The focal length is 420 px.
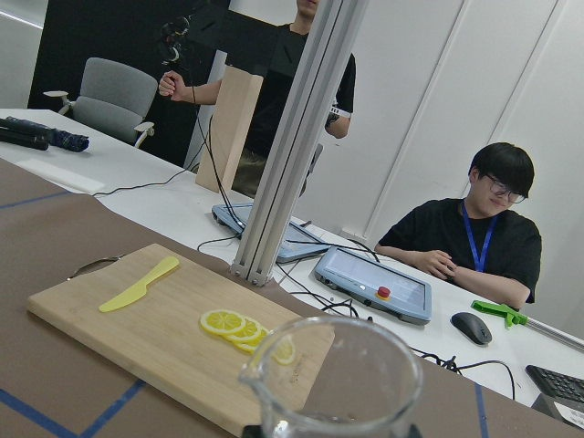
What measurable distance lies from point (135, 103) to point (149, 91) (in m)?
0.12

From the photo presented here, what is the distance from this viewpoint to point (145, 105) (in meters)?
2.57

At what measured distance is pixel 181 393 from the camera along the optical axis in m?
0.44

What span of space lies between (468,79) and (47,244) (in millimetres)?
2232

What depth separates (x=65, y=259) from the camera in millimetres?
609

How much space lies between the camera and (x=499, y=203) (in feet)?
4.65

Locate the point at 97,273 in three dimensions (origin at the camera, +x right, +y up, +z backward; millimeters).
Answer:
(-266, -76, -572)

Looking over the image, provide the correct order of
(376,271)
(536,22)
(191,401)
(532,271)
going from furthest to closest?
(536,22), (532,271), (376,271), (191,401)

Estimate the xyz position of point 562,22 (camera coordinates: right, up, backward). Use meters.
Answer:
(1.344, 0.975, -2.091)

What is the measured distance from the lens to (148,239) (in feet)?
2.43

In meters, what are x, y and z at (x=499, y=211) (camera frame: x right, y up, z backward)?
(0.709, 0.022, -1.449)

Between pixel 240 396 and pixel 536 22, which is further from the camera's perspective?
pixel 536 22

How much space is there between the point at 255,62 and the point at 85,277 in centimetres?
90.7

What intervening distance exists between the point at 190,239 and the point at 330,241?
0.46 metres

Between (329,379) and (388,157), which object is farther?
(388,157)

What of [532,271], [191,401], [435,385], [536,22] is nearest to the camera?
[191,401]

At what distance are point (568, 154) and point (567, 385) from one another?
1706 millimetres

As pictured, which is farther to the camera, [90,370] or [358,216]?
[358,216]

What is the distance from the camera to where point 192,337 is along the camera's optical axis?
1.697ft

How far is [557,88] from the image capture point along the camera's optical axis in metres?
2.16

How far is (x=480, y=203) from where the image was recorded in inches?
57.28

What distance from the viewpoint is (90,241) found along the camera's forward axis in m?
0.68

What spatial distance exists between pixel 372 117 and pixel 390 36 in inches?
17.31
